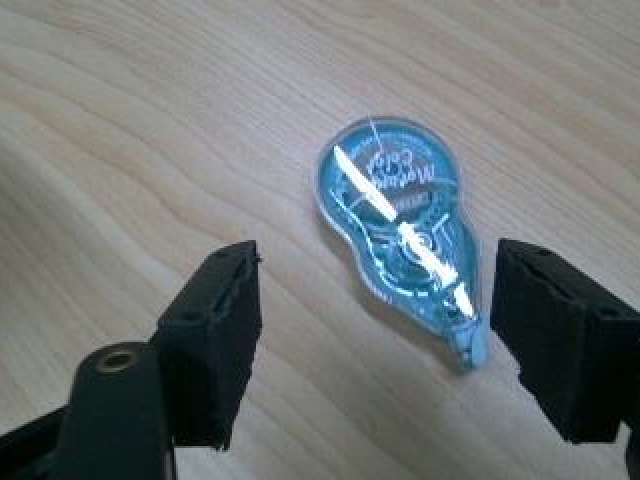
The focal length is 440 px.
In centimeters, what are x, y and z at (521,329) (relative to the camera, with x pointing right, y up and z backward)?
(4.0, -1.8, -8.5)

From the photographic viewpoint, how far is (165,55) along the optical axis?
0.631 feet

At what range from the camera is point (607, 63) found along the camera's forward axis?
0.598ft

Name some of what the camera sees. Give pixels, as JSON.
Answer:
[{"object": "clear teal teardrop-shaped tape dispenser", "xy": [401, 229]}]

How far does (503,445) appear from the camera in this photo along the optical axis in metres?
0.124

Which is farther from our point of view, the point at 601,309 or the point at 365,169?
the point at 365,169

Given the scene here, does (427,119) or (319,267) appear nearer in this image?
(319,267)

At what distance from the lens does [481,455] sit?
0.404 feet

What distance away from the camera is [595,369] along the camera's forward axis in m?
0.067

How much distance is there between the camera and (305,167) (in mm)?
166

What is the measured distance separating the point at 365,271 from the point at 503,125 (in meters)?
0.086

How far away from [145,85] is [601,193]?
0.187 meters

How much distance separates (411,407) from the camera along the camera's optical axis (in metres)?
0.129

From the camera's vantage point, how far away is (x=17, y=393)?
13.6 cm

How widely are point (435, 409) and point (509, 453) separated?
2.4 cm

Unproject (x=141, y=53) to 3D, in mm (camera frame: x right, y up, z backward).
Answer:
(-78, 82, -193)

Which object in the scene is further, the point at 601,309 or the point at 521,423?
the point at 521,423

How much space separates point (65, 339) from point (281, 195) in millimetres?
85
